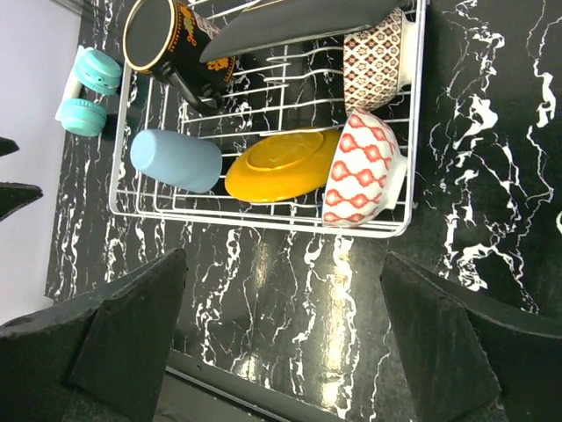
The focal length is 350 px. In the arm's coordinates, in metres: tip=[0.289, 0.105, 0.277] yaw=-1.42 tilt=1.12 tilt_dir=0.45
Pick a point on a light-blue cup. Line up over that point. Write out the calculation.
Light-blue cup: at (184, 162)
Where the gripper would land: (410, 265)
Gap right in the picture ≈ -0.252 m
Gap up in the picture ≈ 0.134 m
Picture right, in the arm's axes = (cos(yaw), sin(yaw)) = (cos(-1.42), sin(-1.42)) = (0.150, -0.989)
Picture up, in the arm's axes = (-sin(yaw), cos(yaw)) = (0.989, 0.150)
Move = gap right × picture right + gap up × picture up = -0.252 × (0.150, -0.989) + 0.134 × (0.989, 0.150) = (0.095, 0.269) m
Target = tip + move = (0.289, 0.105) + (0.095, 0.269) = (0.384, 0.374) m
Length of the move = √(0.095² + 0.269²) = 0.285 m
Already lined up (within 0.02 m)? 0.285 ≥ 0.02, so no
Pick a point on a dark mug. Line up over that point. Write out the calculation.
Dark mug: at (167, 37)
Where the gripper would land: (410, 265)
Gap right in the picture ≈ -0.227 m
Gap up in the picture ≈ 0.268 m
Picture right, in the arm's axes = (cos(yaw), sin(yaw)) = (cos(-1.42), sin(-1.42)) = (0.150, -0.989)
Picture up, in the arm's axes = (-sin(yaw), cos(yaw)) = (0.989, 0.150)
Move = gap right × picture right + gap up × picture up = -0.227 × (0.150, -0.989) + 0.268 × (0.989, 0.150) = (0.231, 0.265) m
Target = tip + move = (0.289, 0.105) + (0.231, 0.265) = (0.520, 0.370) m
Length of the move = √(0.231² + 0.265²) = 0.352 m
Already lined up (within 0.02 m)? 0.352 ≥ 0.02, so no
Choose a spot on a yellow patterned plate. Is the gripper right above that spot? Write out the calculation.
Yellow patterned plate: at (284, 167)
Where the gripper would land: (410, 265)
Gap right in the picture ≈ -0.091 m
Gap up in the picture ≈ 0.095 m
Picture right, in the arm's axes = (cos(yaw), sin(yaw)) = (cos(-1.42), sin(-1.42)) = (0.150, -0.989)
Picture up, in the arm's axes = (-sin(yaw), cos(yaw)) = (0.989, 0.150)
Move = gap right × picture right + gap up × picture up = -0.091 × (0.150, -0.989) + 0.095 × (0.989, 0.150) = (0.080, 0.104) m
Target = tip + move = (0.289, 0.105) + (0.080, 0.104) = (0.369, 0.209) m
Length of the move = √(0.080² + 0.104²) = 0.131 m
Lined up (within 0.02 m)? 0.131 ≥ 0.02, so no
